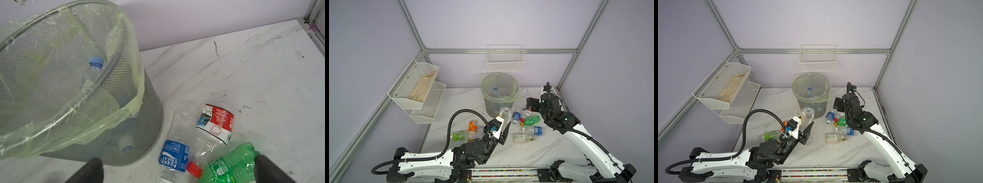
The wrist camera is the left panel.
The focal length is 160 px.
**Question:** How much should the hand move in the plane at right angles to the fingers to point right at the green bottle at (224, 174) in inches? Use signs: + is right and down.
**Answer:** +3.5, +7.8

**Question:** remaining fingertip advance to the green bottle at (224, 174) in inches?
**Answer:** 4.9

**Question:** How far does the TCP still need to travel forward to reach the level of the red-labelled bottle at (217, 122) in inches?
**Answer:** 8.7

